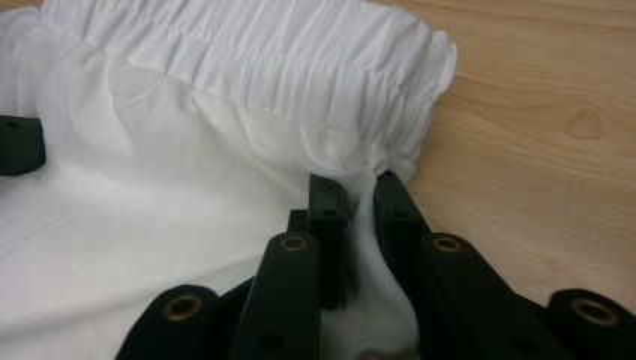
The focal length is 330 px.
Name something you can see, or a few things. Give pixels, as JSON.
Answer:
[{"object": "gathered band", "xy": [255, 60]}]

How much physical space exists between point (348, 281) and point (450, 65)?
7.7cm

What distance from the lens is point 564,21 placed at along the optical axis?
0.471 feet

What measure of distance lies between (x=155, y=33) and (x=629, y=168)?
0.640 ft

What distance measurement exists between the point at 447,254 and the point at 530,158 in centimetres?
7.8

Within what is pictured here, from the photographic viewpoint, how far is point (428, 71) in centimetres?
10.6

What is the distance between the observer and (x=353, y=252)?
0.263 ft

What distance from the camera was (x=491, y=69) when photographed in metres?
0.135

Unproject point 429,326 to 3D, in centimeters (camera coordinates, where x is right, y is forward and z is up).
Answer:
(2.2, 6.5, -2.9)

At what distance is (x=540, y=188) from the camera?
0.115m

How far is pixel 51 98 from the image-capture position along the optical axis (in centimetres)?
15.9

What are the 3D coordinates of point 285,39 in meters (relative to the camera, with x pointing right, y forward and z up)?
(-0.012, 0.122, 0.053)

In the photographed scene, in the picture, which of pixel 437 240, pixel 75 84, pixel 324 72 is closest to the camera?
pixel 437 240

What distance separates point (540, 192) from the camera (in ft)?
0.377

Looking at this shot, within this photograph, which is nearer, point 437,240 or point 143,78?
point 437,240

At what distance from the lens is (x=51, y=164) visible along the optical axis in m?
0.160

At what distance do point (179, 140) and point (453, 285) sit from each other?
4.32 inches

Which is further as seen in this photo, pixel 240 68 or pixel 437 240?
pixel 240 68
